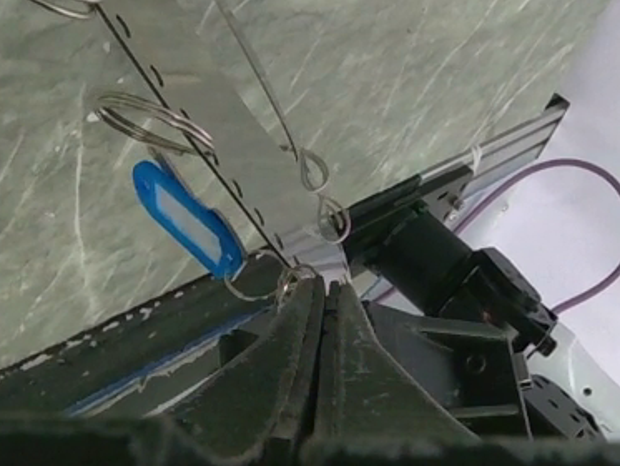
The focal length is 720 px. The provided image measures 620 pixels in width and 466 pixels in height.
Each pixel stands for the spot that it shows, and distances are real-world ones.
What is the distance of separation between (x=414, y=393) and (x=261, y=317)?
412mm

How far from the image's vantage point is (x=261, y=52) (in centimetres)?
30.8

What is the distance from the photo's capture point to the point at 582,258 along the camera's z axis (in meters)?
0.781

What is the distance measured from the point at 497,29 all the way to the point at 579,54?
0.723ft

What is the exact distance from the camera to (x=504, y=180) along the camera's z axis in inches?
29.58

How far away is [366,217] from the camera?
52.1 cm

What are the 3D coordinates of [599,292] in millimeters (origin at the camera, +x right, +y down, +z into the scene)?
(322, 66, 778)

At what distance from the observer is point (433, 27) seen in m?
0.406

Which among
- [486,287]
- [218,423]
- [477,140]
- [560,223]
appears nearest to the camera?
[218,423]

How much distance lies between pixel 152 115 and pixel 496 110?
14.78 inches

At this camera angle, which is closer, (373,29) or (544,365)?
(373,29)

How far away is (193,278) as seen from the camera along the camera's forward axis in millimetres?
403

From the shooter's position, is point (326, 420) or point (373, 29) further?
point (373, 29)

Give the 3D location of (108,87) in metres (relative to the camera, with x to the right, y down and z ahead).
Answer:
(-0.071, -0.052, 0.259)

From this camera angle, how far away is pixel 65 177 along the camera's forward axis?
0.275m

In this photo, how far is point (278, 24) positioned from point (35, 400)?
0.723 feet

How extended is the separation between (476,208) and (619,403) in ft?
0.988

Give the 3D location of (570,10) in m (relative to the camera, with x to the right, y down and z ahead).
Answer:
(0.209, -0.177, 0.555)

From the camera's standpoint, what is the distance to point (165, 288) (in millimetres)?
389

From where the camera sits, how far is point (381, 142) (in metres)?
0.461

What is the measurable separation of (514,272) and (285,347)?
1.487 feet

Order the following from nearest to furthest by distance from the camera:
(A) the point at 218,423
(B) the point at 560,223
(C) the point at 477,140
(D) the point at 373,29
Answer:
(A) the point at 218,423 < (D) the point at 373,29 < (C) the point at 477,140 < (B) the point at 560,223

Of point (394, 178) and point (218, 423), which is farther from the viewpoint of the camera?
point (394, 178)
